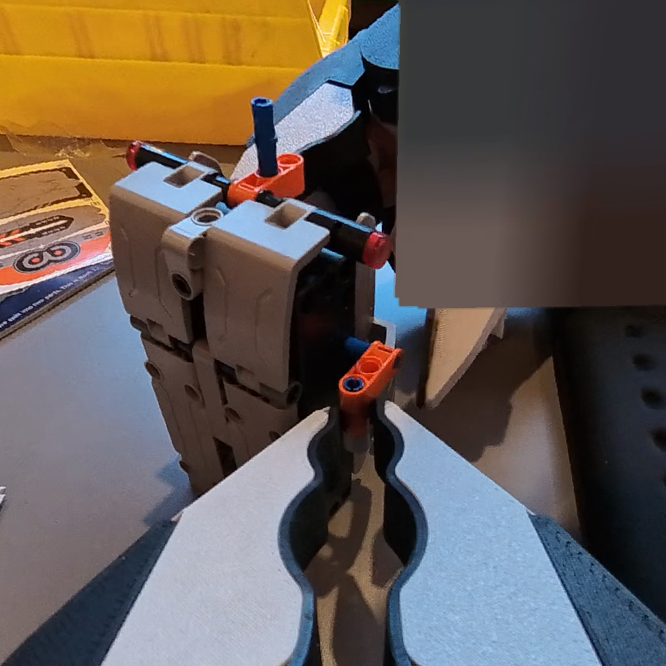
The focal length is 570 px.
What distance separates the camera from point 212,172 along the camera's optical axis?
0.499 feet

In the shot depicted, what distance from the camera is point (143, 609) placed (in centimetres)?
7.4

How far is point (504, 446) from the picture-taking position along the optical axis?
22.8cm

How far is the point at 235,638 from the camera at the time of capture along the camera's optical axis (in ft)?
0.224

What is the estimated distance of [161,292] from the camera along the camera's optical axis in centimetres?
14.8

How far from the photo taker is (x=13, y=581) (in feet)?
0.607

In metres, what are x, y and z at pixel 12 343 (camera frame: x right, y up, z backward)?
(-0.151, -0.008, -0.282)

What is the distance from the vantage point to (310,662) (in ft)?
0.223

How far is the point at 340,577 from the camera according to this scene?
183 millimetres

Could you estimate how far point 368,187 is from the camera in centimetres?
23.6
